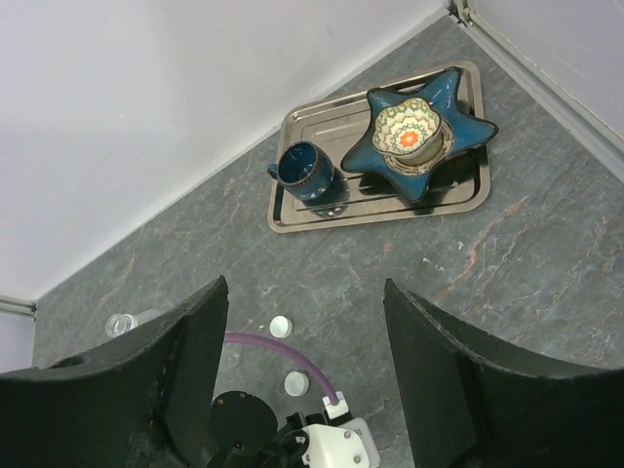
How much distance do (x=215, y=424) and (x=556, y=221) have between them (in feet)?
1.40

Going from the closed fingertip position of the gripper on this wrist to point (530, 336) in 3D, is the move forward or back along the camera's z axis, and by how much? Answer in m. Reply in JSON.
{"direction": "forward", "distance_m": 0.268}

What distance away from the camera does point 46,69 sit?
0.57m

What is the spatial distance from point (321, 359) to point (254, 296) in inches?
6.22

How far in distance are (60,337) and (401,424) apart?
0.77 metres

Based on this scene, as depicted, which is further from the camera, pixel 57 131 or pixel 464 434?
pixel 57 131

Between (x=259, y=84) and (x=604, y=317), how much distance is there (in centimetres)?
61.4

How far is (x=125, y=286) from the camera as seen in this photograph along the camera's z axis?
79.3 centimetres

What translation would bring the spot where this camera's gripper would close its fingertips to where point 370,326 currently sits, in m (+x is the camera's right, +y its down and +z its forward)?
(0.082, 0.102, 0.361)

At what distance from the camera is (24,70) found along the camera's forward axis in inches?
21.98

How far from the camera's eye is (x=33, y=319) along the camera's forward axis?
3.203ft

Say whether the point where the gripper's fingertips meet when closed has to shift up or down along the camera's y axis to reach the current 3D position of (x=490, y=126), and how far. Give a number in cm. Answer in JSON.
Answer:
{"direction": "up", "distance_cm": 16.1}

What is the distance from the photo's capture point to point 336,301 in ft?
1.79

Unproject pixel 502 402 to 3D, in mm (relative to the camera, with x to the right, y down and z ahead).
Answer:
(30, 26, 58)

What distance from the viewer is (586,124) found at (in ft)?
1.55

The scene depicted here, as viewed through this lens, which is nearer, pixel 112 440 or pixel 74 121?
pixel 112 440

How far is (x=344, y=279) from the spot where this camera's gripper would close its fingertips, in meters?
0.41

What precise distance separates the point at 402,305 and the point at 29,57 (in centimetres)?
67.1

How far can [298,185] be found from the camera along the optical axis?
0.58 metres

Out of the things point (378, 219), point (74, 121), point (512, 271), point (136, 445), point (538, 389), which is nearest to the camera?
point (538, 389)

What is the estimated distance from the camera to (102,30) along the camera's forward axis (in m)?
0.55

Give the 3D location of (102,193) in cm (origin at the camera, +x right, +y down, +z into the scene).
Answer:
(-42.5, -8.5, 77.6)

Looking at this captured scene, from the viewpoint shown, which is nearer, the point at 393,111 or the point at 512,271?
the point at 512,271

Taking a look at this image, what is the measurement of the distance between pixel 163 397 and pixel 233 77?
66.7 cm

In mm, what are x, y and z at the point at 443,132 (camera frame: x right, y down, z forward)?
(186, -144, 532)

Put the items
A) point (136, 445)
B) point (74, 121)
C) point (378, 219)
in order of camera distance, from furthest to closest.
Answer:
1. point (74, 121)
2. point (378, 219)
3. point (136, 445)

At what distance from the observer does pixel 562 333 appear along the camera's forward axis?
40.5cm
